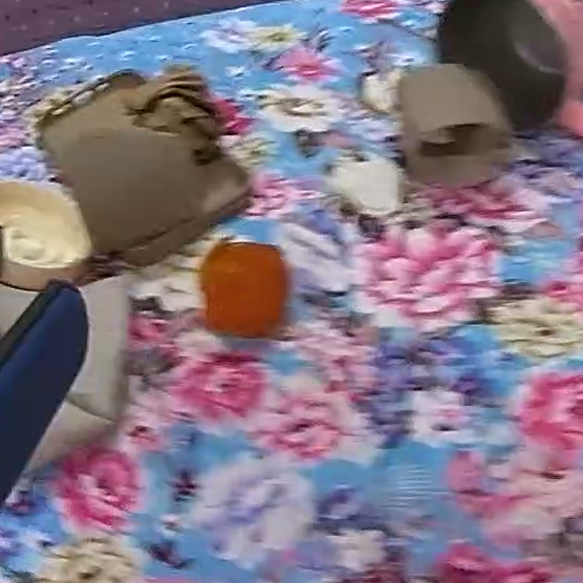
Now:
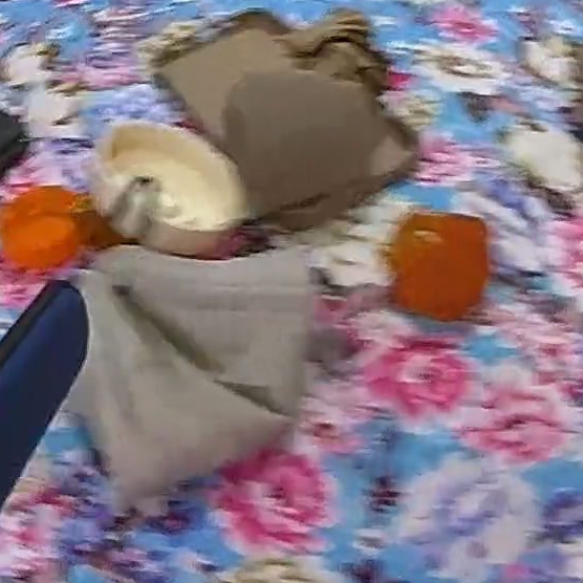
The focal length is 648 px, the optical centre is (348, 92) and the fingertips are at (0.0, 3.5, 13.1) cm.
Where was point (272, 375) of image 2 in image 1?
[95, 386]
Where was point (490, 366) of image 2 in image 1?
[285, 376]
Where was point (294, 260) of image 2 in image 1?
[119, 290]
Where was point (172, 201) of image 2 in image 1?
[36, 245]
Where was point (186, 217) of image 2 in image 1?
[48, 258]
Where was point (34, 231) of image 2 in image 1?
out of view
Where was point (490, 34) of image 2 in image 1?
[332, 73]
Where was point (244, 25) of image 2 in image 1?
[113, 86]
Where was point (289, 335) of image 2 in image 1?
[113, 352]
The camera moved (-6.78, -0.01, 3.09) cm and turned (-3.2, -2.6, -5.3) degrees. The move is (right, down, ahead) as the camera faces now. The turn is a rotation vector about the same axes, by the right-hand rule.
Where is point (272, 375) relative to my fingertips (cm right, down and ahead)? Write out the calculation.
Same point in image 1: (95, 386)
Lens distortion: too large to triangulate
Depth by eye ≈ 18.3 cm
Right of the camera ≈ -2.3 cm
Down from the camera ≈ 8.6 cm
Offset = (right, down, depth) − fingertips = (-2.3, 8.6, 18.3) − (0.0, 3.5, 13.1) = (-2.3, 5.1, 5.2) cm
Would closing now pinch that exact spot? no
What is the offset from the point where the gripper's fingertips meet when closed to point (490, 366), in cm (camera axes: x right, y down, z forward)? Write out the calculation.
Same point in image 1: (285, 376)
Lens distortion: too large to triangulate
Depth by eye ≈ 19.3 cm
Right of the camera ≈ 4.6 cm
Down from the camera ≈ 8.9 cm
Offset = (right, down, depth) − fingertips = (4.6, 8.9, 19.3) − (0.0, 3.5, 13.1) = (4.6, 5.4, 6.2) cm
Would closing now pinch that exact spot? no
